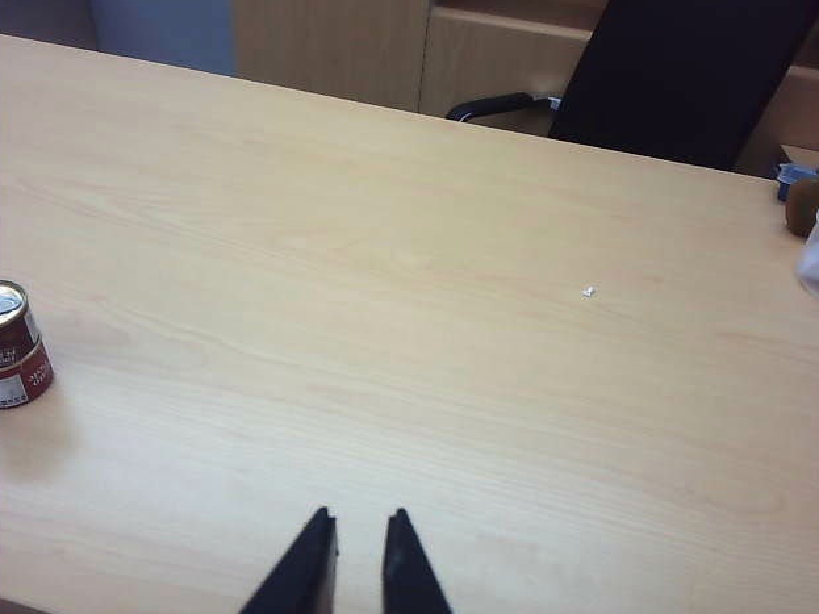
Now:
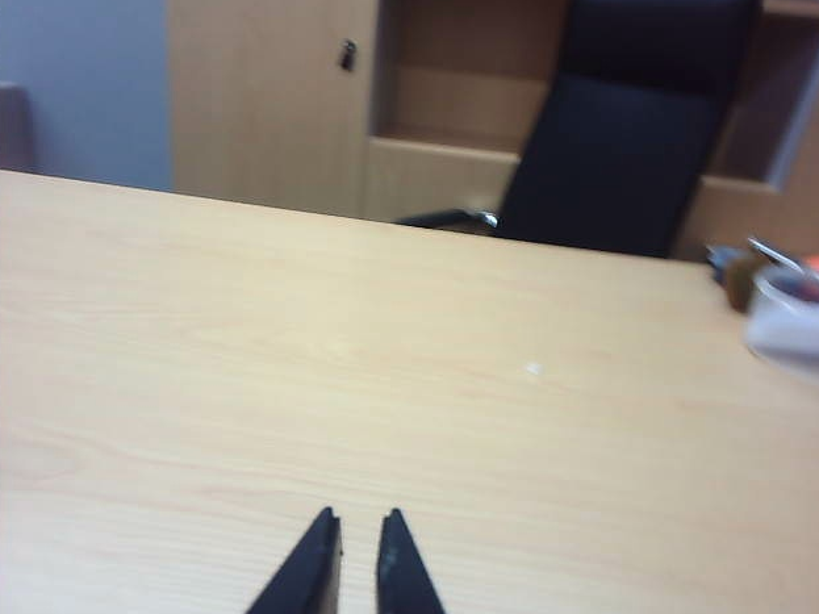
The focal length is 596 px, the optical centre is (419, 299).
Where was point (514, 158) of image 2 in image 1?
[586, 36]
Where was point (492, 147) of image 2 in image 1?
[562, 22]
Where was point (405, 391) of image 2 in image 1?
[471, 307]
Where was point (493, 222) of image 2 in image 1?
[558, 109]
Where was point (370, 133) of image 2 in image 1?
[432, 1]
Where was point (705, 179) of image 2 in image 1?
[790, 70]
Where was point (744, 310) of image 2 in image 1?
[804, 236]
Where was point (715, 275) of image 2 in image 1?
[780, 193]
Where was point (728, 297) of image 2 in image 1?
[788, 222]
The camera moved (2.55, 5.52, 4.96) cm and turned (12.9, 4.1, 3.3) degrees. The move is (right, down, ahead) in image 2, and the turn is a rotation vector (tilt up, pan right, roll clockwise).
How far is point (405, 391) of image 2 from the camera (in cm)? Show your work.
In image 1: (471, 307)
Lens distortion: small
Corrected for the turn = (471, 307) rotated by (-12.9, -4.1, -3.3) degrees = (433, 442)
Disparity in y = 442 - 391 = 51 px
Pixels from centre = 442 - 299 = 143 px
Depth = (focal length * move down - pixels from centre * move ahead) / disparity = (596 * 5.52 - 143 * 4.96) / 51 = (3289.92 - 709.28) / 51 = 2580.64 / 51 = 50.6 cm
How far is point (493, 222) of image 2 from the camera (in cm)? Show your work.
In image 1: (558, 109)
Lens distortion: small
Corrected for the turn = (558, 109) rotated by (-12.9, -4.1, -3.3) degrees = (502, 245)
Disparity in y = 245 - 222 = 23 px
Pixels from centre = 245 - 299 = -54 px
Depth = (focal length * move down - pixels from centre * move ahead) / disparity = (596 * 5.52 - (-54) * 4.96) / 23 = (3289.92 - (-267.84)) / 23 = 3557.76 / 23 = 154.7 cm
